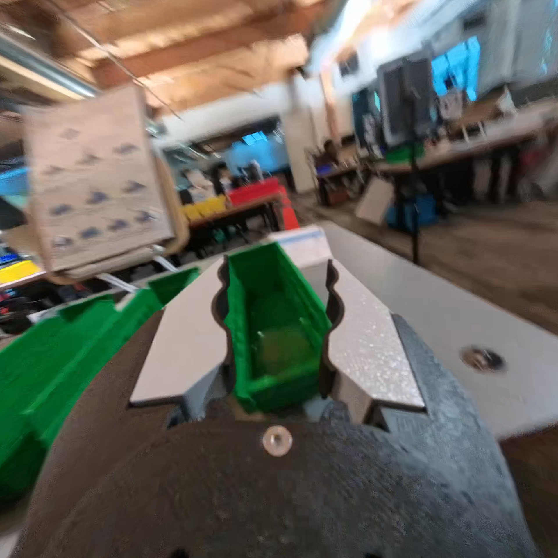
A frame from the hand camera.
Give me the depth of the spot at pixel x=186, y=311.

It's about 9.0 cm away.

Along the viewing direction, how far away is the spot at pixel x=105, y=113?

Roughly 58.3 cm from the viewpoint.

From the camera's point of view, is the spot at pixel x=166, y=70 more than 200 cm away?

yep

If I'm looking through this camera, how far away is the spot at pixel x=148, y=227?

That's 53.3 cm.

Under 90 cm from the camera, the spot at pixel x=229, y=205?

nope

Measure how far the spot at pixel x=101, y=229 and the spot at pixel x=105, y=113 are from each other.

Roughly 30.4 cm.

